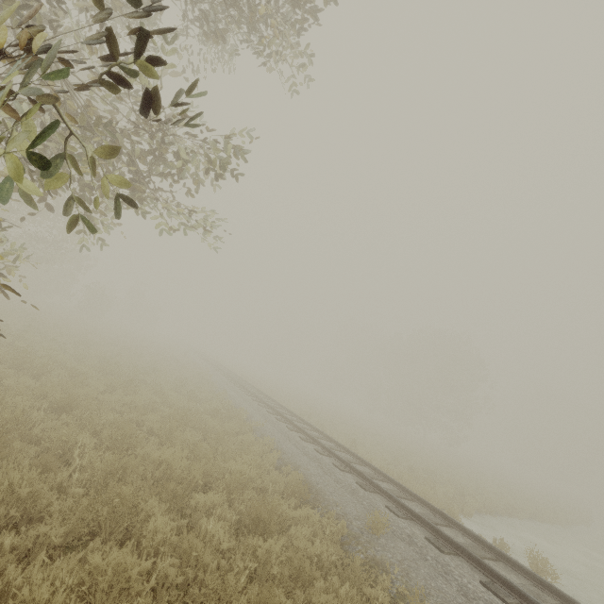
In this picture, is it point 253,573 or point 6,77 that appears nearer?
point 6,77

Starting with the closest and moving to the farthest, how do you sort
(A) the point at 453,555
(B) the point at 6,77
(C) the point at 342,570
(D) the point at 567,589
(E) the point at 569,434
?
(B) the point at 6,77 → (C) the point at 342,570 → (A) the point at 453,555 → (D) the point at 567,589 → (E) the point at 569,434

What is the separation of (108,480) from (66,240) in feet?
71.8

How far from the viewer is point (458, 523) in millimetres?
7906

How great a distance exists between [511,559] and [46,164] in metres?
10.2

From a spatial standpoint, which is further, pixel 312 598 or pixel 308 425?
pixel 308 425

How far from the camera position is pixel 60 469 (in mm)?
4527

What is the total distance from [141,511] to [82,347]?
44.0ft

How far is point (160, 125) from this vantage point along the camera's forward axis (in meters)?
4.67

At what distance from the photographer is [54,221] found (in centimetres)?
2205

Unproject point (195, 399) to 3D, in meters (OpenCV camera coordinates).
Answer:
(-4.61, 4.24, 13.11)

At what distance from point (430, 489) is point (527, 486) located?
1129 inches

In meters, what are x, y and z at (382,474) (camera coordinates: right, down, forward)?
(2.79, 5.96, 10.45)

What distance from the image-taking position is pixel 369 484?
348 inches

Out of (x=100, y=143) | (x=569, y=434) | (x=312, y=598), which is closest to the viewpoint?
(x=312, y=598)

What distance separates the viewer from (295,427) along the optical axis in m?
13.2

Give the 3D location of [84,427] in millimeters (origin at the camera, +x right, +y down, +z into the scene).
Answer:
(-4623, 2677, 6418)

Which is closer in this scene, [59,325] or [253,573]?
[253,573]

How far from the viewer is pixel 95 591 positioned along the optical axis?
10.7ft

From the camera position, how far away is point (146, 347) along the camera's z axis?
24047 millimetres

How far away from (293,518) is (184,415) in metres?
4.22

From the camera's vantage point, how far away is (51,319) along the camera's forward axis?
65.8 ft
